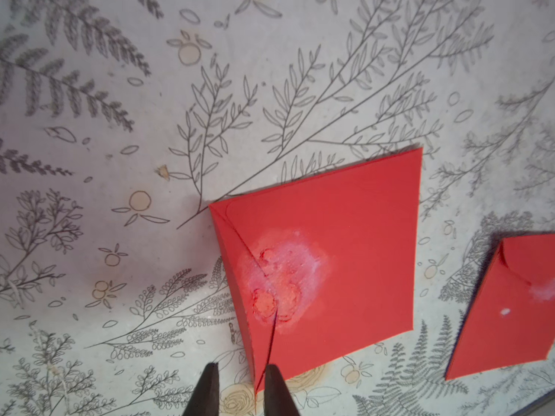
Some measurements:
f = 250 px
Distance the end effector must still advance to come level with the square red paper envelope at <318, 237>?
4.7 centimetres.
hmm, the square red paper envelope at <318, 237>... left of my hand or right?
Right.
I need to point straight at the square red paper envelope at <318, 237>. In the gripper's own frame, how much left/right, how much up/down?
Right 3.5 centimetres; up 2.9 centimetres.
